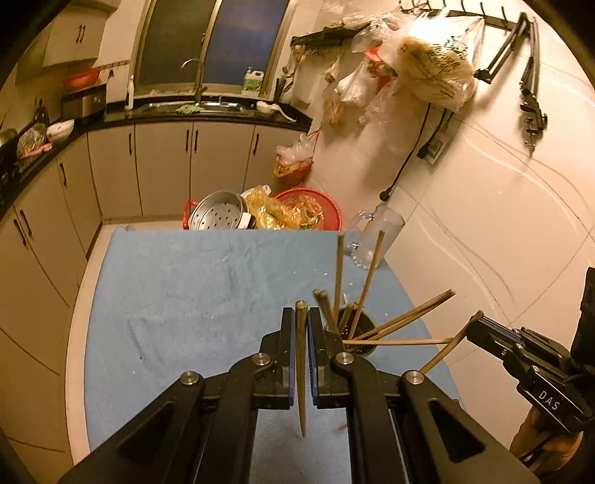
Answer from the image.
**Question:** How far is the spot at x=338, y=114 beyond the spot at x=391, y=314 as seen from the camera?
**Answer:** 42.6 cm

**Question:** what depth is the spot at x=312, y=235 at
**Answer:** 59.6 cm

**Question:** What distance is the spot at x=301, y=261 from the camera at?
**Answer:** 51.7 cm

